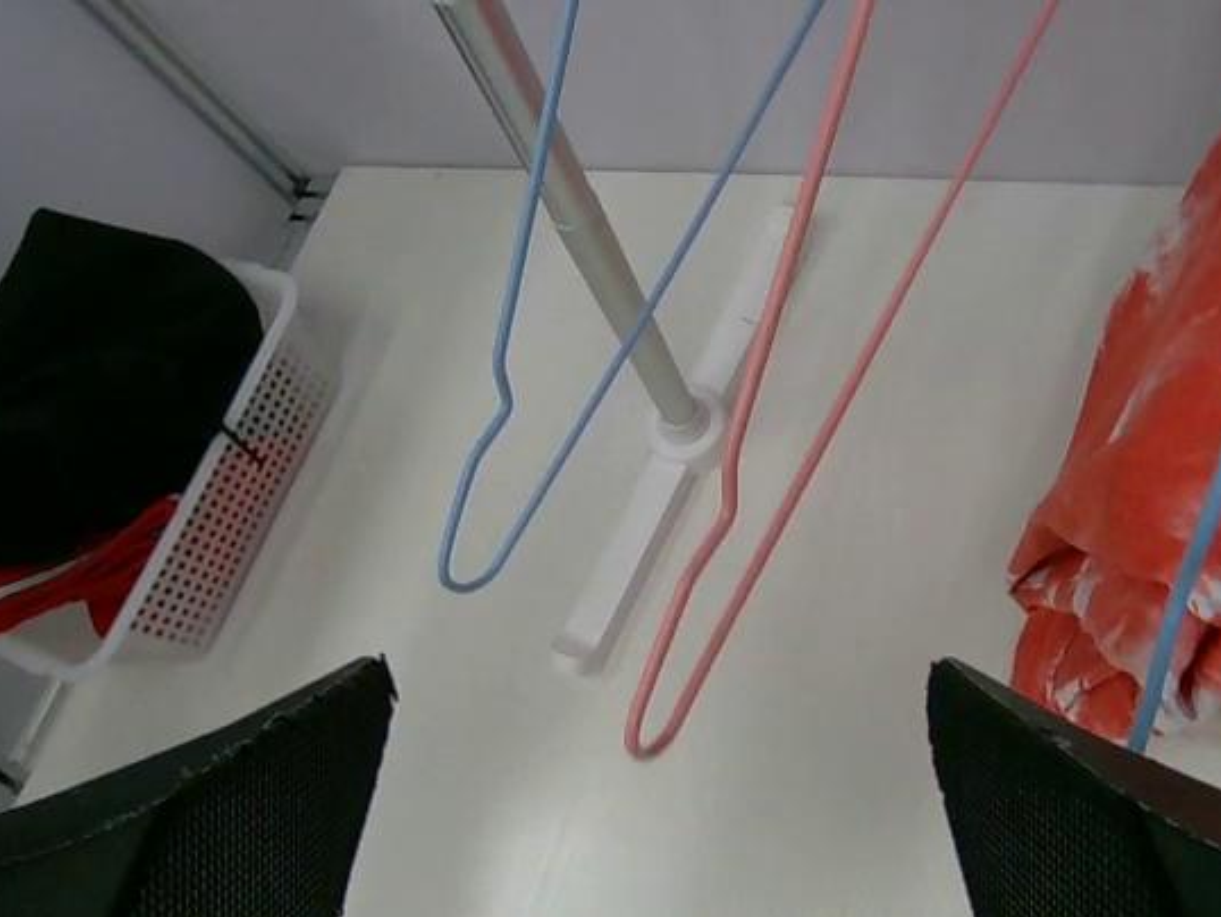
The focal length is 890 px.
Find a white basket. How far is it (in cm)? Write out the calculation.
Location: (171, 618)
Opposite edges: (78, 679), (301, 324)
Apparent span = sqrt((301 - 78)^2 + (679 - 324)^2) = 419 px
Actual span: about 30.9 cm
Distance from the camera = focal length * actual span / apparent span = 890 * 30.9 / 419 = 65.6 cm
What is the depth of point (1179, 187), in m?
0.575
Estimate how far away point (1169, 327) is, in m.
0.287
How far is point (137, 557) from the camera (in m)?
0.647
